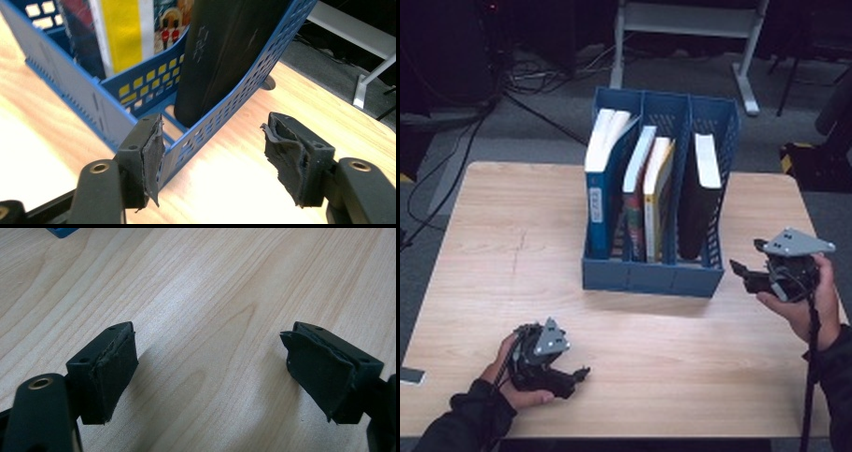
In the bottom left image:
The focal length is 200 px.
[INFO] the spot at (218, 269) depth value (meters): 0.128
[INFO] the spot at (239, 396) depth from viewpoint (meters): 0.096
[INFO] depth reading for the spot at (58, 276) (meters): 0.126
[INFO] the spot at (34, 365) z-depth (meters): 0.102
